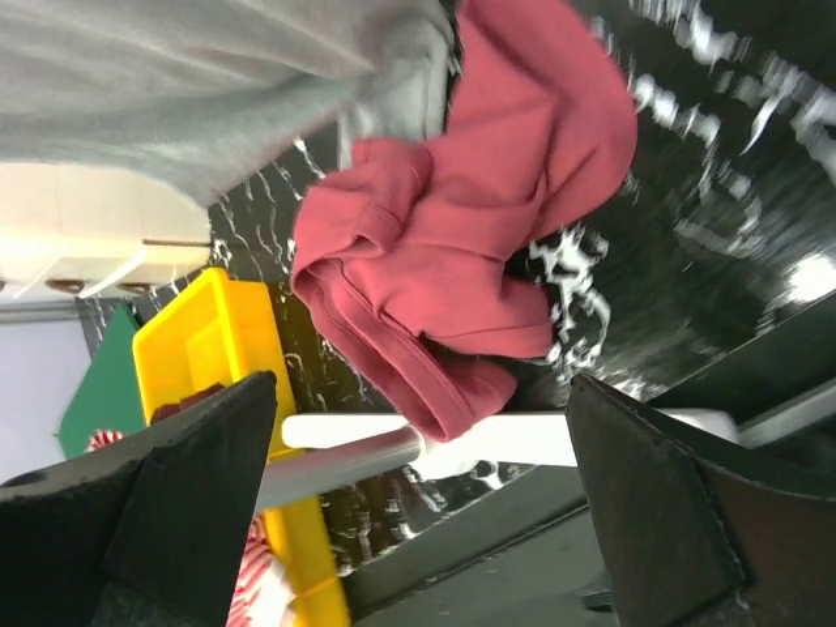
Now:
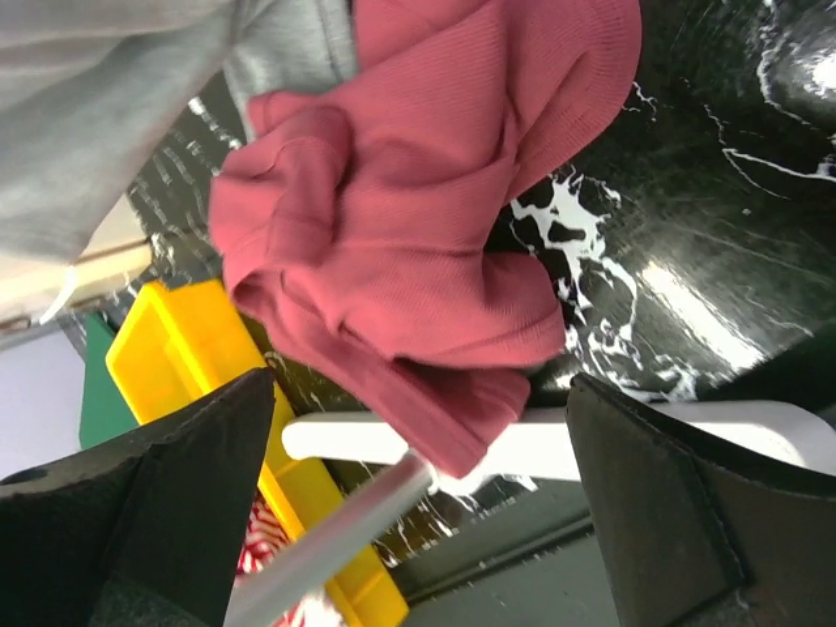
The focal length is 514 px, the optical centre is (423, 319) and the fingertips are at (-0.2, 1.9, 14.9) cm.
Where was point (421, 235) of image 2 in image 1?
[466, 240]
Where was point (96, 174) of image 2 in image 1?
[244, 154]
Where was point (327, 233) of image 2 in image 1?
[398, 229]
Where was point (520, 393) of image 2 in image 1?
[507, 389]
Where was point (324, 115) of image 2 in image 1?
[416, 153]
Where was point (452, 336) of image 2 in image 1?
[470, 321]
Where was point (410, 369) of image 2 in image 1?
[428, 347]
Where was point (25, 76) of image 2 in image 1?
[231, 77]
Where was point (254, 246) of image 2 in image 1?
[332, 236]
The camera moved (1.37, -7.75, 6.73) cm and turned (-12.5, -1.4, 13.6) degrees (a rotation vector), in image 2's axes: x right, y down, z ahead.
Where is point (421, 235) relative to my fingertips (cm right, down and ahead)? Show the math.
Match in image 1: (466, 240)
Lens distortion: small
Corrected for the turn = (466, 240) rotated by (12.5, 1.4, -13.6) degrees = (447, 110)
Parallax in y = 110 - 235 = -125 px
Pixels from centre = 110 - 319 = -209 px
Depth = (focal length × move down - pixels from centre × move ahead) / parallax = (514 × (-7.75) - (-209) × 6.73) / (-125) = (-3983.5 - (-1406.57)) / (-125) = -2576.93 / (-125) = 20.6 cm
Right of the camera = (x - centre x) × depth / focal length = (421 - 423) × 20.6 / 514 = -0.1 cm
Down from the camera = (y - centre y) × depth / focal length = (235 - 319) × 20.6 / 514 = -3.4 cm
From the fingertips = (right, down, depth) - fingertips = (-0.1, -3.4, 20.6) - (-0.2, 1.9, 14.9) = (0.1, -5.3, 5.7) cm
Between the fingers? no
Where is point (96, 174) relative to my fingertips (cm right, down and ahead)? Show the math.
Match in image 1: (244, 154)
Lens distortion: small
Corrected for the turn = (244, 154) rotated by (12.5, 1.4, -13.6) degrees = (192, 74)
Parallax in y = 74 - 174 = -100 px
Pixels from centre = 74 - 319 = -245 px
Depth = (focal length × move down - pixels from centre × move ahead) / parallax = (514 × (-7.75) - (-245) × 6.73) / (-100) = (-3983.5 - (-1648.85)) / (-100) = -2334.65 / (-100) = 23.3 cm
Right of the camera ≈ -15.1 cm
Down from the camera ≈ -6.7 cm
From the fingertips = (right, down, depth) - fingertips = (-15.1, -6.7, 23.3) - (-0.2, 1.9, 14.9) = (-14.9, -8.6, 8.4) cm
Between the fingers? no
